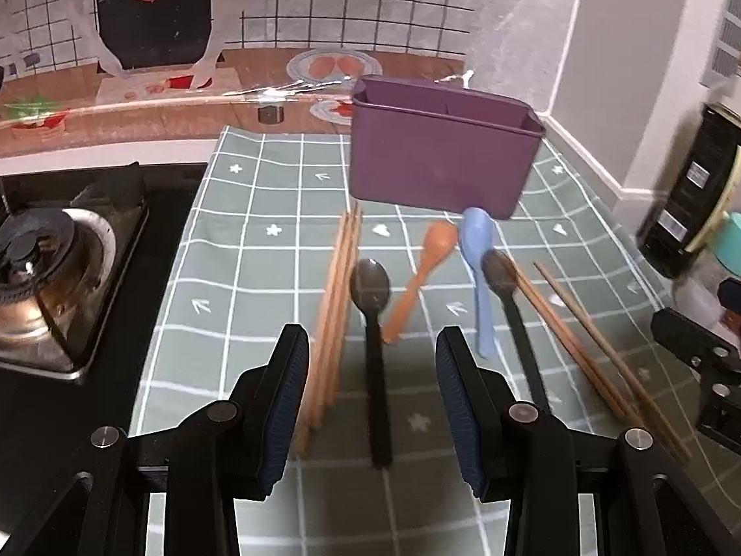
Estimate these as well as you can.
For the purple utensil holder located at (427, 144), the width is 178 millimeters.
The depth of the purple utensil holder located at (427, 144) is 365 millimeters.
